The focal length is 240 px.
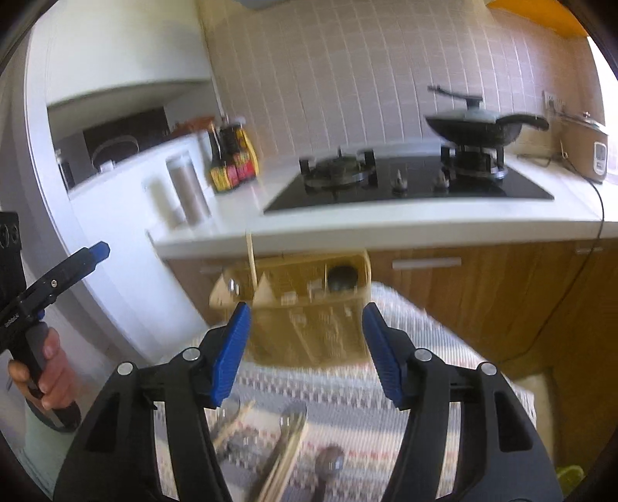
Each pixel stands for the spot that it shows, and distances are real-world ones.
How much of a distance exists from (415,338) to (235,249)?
15.57 inches

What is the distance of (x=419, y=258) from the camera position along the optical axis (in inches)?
16.38

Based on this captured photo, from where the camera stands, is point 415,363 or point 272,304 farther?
point 272,304

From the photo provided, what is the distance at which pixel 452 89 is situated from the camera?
0.61 meters

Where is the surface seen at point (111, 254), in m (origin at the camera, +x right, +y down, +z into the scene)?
(-0.493, 0.007, 0.446)

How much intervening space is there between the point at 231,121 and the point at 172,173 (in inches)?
17.12

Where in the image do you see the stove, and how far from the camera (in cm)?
(406, 185), 47.2 cm

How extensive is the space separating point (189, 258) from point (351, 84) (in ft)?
2.67

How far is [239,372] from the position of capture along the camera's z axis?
33.1 cm

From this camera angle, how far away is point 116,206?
0.46 meters

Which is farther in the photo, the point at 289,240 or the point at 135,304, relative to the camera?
the point at 135,304

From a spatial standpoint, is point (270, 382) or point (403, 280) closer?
point (270, 382)

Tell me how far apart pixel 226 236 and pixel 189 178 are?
204mm

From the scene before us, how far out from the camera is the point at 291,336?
0.27 metres

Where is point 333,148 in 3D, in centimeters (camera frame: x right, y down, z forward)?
(10.4, -41.2, 88.7)

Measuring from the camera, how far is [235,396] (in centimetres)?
29.3

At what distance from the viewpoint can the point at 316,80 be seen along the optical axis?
74.0cm

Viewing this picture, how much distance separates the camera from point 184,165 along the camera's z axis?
0.51 m

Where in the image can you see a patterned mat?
(360, 400)

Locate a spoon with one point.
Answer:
(340,279)
